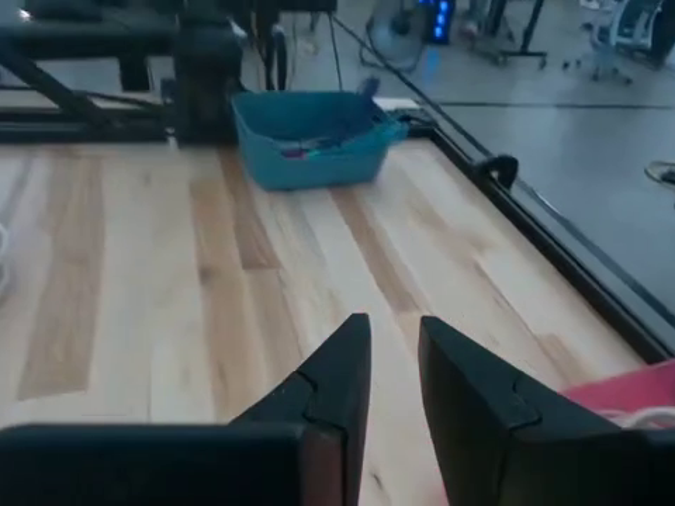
The surface at (596, 322) — depth? Use centimeters. Answer in JSON. -> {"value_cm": 46.3}
How far away from the viewer does the surface at (207, 134) sit? Use centimeters. Answer in JSON. -> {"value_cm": 65.6}
Less than 700 cm between the lens and the surface at (627, 196)? Answer in JSON. -> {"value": true}
